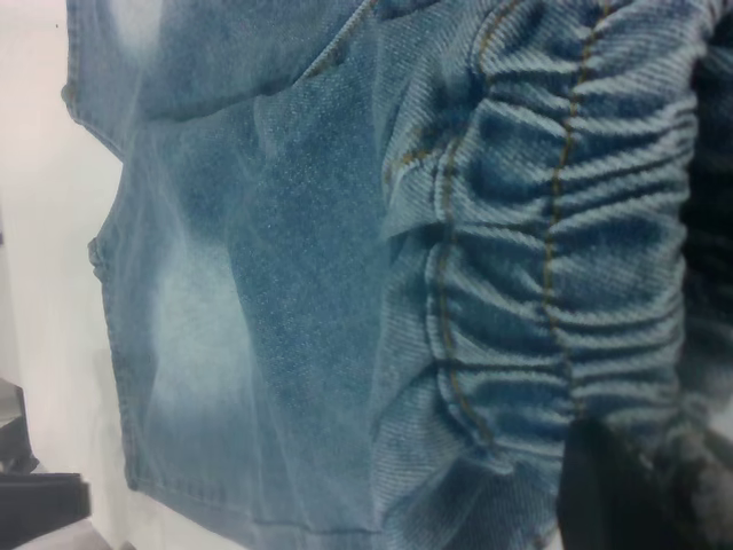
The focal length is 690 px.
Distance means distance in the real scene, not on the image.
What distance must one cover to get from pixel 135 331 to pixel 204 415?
125 millimetres

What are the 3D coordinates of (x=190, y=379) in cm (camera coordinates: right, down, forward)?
(-10.6, 6.2, 43.8)

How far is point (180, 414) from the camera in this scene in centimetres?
45.9

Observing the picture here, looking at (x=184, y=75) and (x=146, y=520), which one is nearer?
(x=184, y=75)

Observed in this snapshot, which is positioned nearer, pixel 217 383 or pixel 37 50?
pixel 217 383

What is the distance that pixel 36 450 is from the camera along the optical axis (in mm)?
927

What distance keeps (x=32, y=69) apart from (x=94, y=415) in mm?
330

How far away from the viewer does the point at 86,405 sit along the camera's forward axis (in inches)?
26.74

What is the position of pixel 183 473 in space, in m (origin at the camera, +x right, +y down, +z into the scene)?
(-0.118, 0.130, 0.471)

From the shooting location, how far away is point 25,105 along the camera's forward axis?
2.309 ft

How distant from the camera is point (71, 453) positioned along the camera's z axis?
29.93 inches

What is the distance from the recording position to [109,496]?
649mm

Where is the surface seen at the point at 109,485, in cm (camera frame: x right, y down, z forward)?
(-23.0, 18.7, 64.4)

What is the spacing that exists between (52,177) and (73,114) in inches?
5.02

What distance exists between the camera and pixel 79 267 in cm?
62.9

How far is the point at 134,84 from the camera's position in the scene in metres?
0.431

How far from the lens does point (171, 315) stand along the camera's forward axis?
0.452 m

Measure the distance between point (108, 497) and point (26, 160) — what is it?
0.355 meters

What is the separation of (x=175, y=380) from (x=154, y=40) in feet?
0.693

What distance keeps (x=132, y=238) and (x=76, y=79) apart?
0.140m

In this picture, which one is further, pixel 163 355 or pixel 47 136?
pixel 47 136
